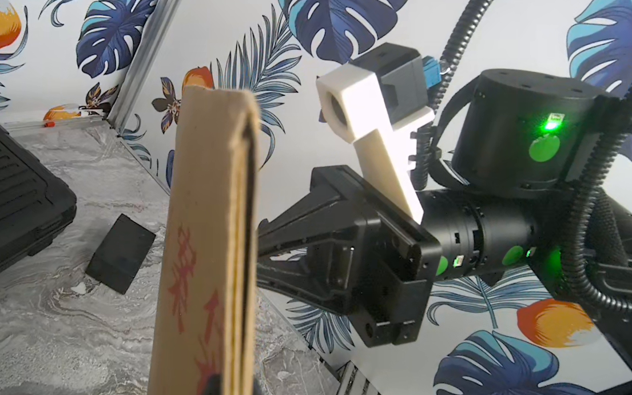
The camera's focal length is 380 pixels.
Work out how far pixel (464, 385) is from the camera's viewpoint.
Roughly 74.2 centimetres
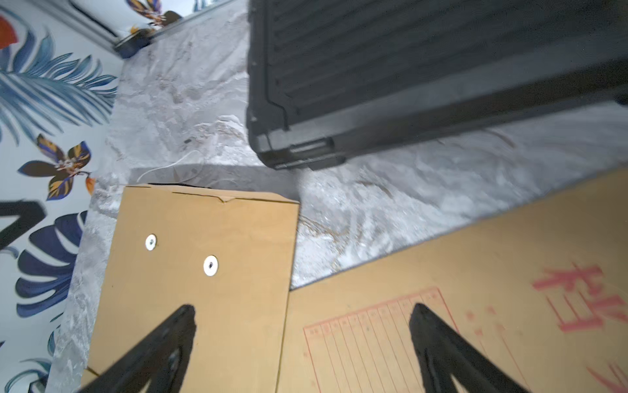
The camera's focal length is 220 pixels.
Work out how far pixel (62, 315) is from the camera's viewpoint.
Roughly 49.9 centimetres
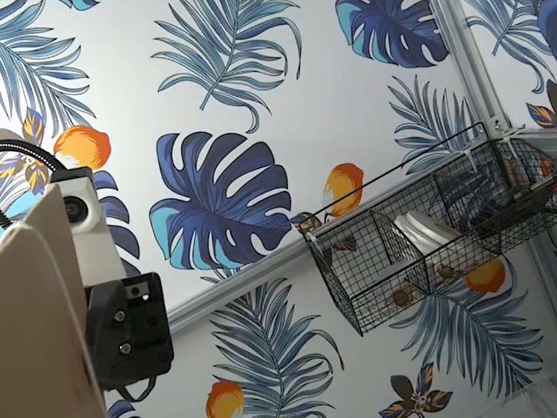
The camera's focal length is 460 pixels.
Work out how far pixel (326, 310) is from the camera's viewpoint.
Roughly 82.7 centimetres
